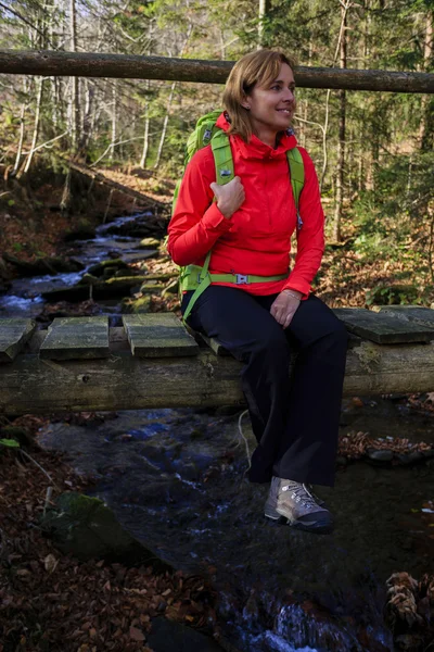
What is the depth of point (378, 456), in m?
6.070
